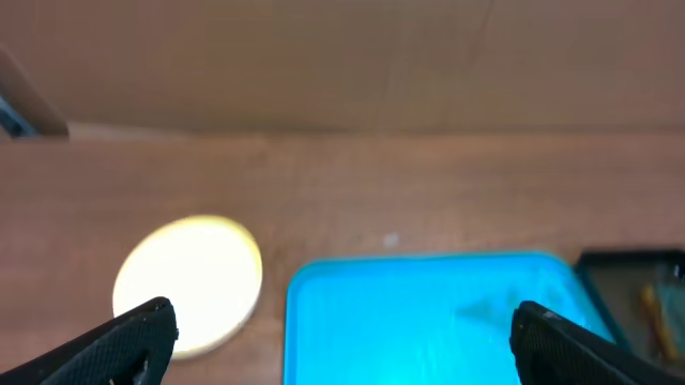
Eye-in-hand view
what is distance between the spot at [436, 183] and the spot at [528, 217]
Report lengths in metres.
0.164 metres.
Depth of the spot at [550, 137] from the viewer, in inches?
29.2 inches.
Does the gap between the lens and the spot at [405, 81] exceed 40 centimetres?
Yes.
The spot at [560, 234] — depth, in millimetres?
571 millimetres.
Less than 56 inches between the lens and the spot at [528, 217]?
Yes.
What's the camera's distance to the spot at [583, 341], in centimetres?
7.0 centimetres.
